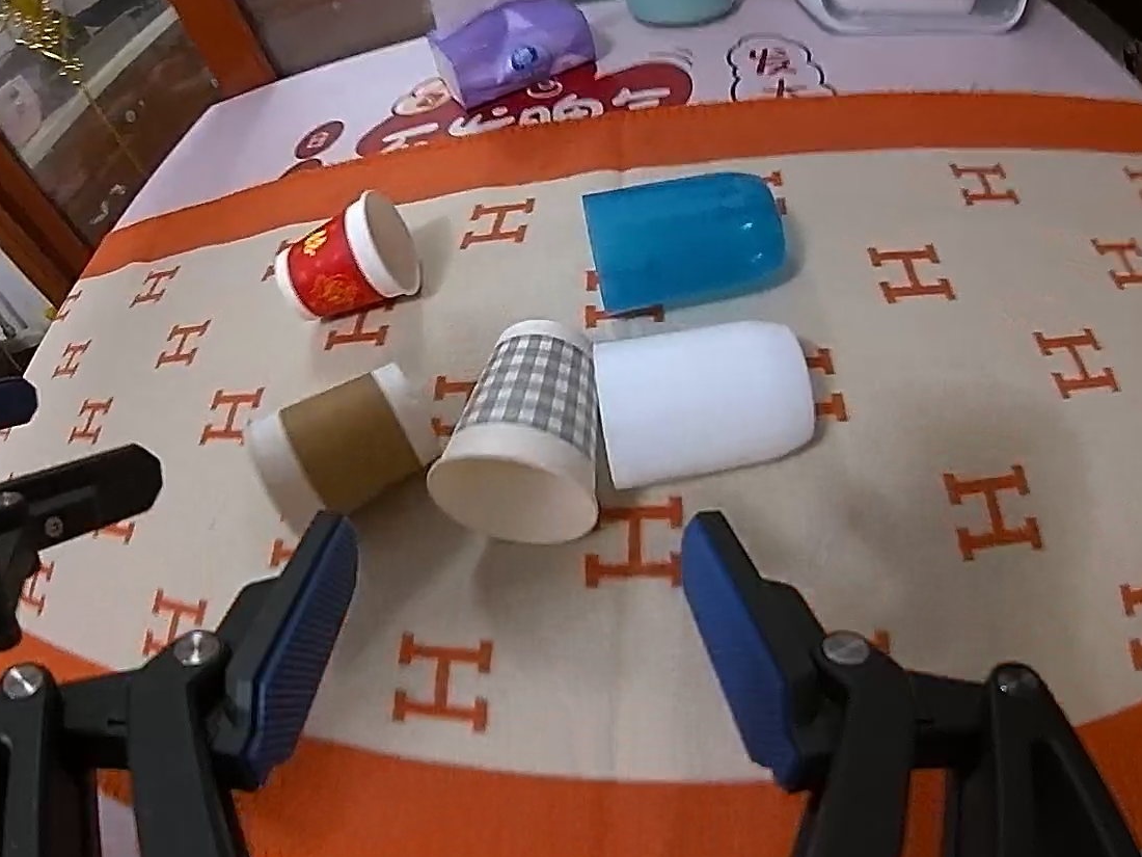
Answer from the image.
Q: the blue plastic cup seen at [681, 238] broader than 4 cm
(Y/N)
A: Y
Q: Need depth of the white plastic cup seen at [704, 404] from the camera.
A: 25.2 cm
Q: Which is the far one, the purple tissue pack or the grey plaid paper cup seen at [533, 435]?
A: the purple tissue pack
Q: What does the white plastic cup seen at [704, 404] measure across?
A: 6.4 cm
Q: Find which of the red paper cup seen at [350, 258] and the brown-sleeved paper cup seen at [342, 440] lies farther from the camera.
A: the red paper cup
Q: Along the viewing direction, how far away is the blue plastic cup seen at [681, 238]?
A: 31.0 cm
